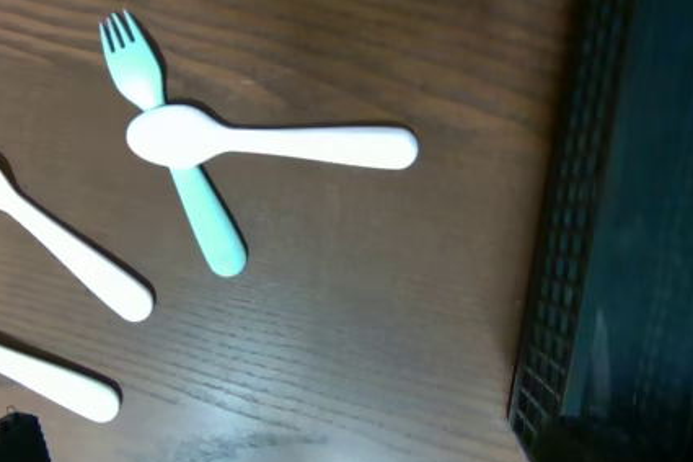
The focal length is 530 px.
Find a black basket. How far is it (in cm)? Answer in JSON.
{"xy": [662, 358], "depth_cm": 28.6}
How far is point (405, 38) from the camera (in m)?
0.287
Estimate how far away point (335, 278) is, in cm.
30.0
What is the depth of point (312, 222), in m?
0.298
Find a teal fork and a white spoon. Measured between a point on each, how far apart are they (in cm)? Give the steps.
Teal fork: at (134, 66), depth ≈ 28.9 cm
White spoon: at (176, 137), depth ≈ 29.2 cm
Difference across the image ≈ 4.5 cm
Depth difference = 29.2 - 28.9 = 0.3 cm
Distance = √(difference across the image² + depth difference²) = √(4.5² + 0.3²) = 4.5 cm
